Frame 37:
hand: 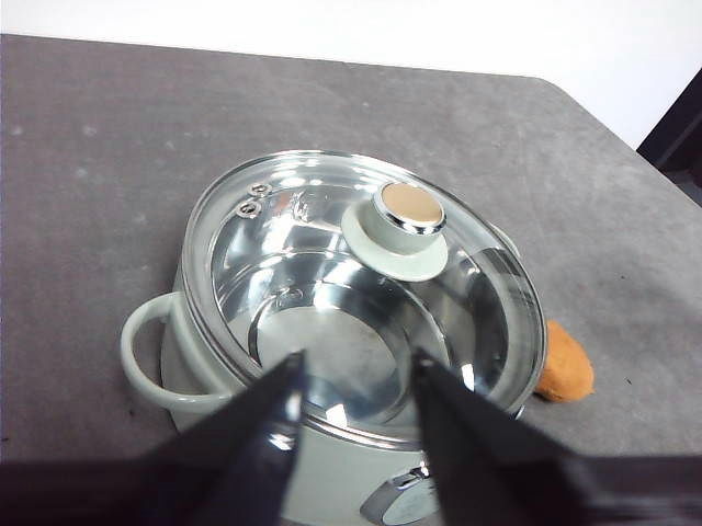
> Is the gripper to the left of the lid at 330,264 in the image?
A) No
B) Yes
A
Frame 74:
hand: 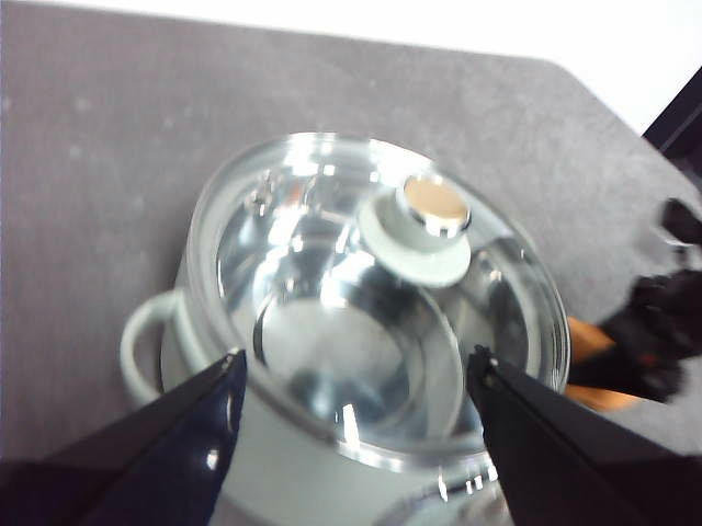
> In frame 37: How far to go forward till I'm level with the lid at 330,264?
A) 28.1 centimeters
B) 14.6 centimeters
A
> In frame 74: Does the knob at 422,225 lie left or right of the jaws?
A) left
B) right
B
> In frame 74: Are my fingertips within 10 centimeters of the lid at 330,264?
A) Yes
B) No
B
